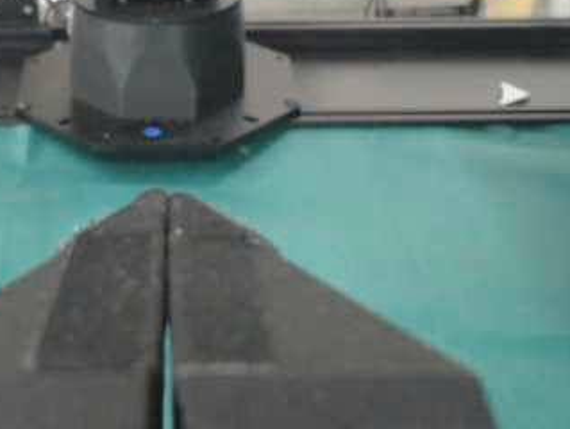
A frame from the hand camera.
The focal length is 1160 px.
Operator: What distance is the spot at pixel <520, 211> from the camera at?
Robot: around 73.8 cm
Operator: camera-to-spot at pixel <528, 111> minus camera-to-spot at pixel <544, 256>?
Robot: around 15.2 cm
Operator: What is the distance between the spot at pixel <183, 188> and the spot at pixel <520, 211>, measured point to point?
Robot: around 21.0 cm
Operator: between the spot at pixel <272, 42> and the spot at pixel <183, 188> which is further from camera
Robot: the spot at pixel <272, 42>
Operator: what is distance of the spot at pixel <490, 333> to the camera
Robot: around 63.1 cm
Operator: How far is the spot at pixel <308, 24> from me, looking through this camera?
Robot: around 94.5 cm
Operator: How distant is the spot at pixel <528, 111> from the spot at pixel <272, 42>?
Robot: around 21.2 cm
